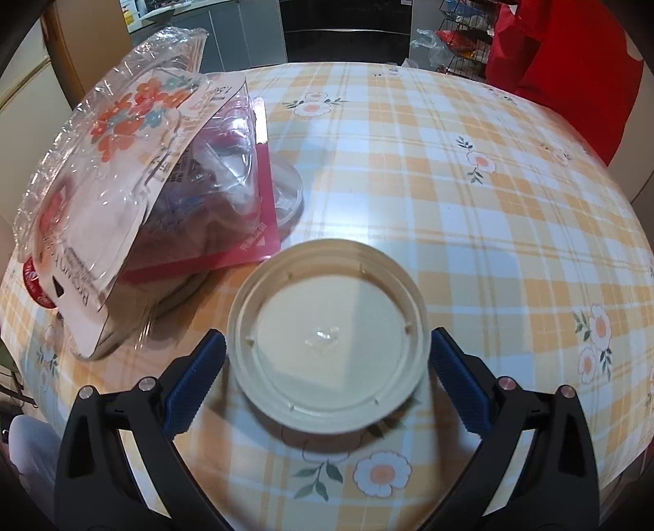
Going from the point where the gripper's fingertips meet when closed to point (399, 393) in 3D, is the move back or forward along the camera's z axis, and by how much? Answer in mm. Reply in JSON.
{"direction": "back", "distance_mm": 31}

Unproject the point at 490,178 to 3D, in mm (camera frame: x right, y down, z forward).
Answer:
(136, -69, 169)

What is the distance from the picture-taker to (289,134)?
20.6cm

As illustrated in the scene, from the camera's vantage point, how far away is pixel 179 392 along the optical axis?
0.065 metres

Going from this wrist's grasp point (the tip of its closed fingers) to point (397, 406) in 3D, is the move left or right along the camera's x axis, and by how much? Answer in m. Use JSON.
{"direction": "right", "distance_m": 0.029}

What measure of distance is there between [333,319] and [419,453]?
0.266 feet

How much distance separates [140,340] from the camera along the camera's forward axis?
11.9cm

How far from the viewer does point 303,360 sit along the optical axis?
0.365 ft

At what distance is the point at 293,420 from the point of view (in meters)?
0.092

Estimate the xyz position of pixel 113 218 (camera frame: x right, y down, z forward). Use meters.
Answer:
(-0.094, -0.019, 0.079)

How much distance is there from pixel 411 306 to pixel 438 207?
0.078 metres

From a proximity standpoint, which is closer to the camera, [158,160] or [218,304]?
[158,160]

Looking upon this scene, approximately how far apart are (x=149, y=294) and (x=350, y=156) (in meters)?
0.170

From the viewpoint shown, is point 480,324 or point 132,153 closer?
point 132,153

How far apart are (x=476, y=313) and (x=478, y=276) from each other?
2.3 centimetres

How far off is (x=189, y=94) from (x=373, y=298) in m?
0.149

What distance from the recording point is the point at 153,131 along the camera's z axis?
3.59 inches

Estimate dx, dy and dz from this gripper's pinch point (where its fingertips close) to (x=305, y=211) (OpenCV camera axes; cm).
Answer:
(-1.5, -6.8, 2.9)

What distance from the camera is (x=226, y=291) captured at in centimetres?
13.4

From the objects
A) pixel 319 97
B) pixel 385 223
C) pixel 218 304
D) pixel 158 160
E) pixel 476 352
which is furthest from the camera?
pixel 319 97

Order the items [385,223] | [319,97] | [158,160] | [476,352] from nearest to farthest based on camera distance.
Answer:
[158,160], [476,352], [385,223], [319,97]

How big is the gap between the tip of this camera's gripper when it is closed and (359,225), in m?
0.065

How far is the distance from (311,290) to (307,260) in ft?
0.049

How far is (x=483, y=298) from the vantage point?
4.80 inches

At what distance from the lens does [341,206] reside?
6.25 inches

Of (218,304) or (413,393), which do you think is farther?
(218,304)

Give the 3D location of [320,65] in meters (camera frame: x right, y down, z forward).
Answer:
(-0.012, -0.323, 0.322)
